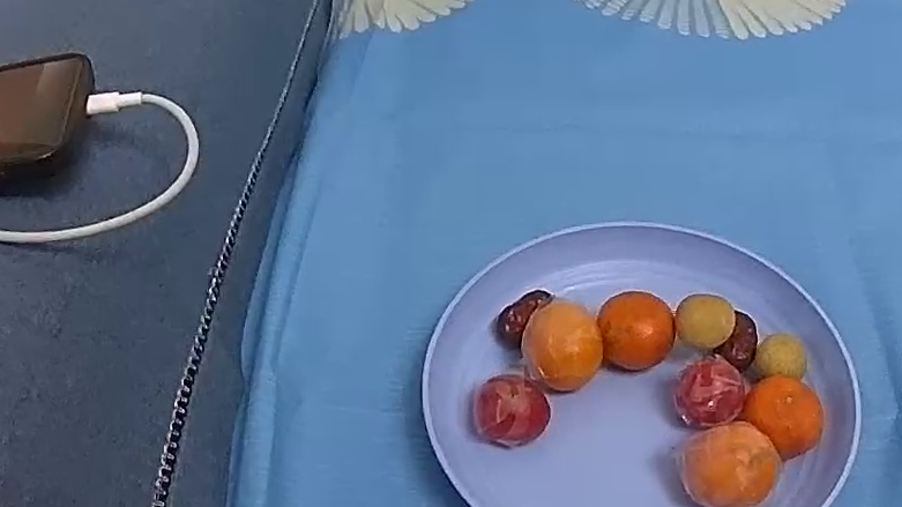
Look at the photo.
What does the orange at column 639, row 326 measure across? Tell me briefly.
The orange at column 639, row 326 is approximately 3.5 cm in width.

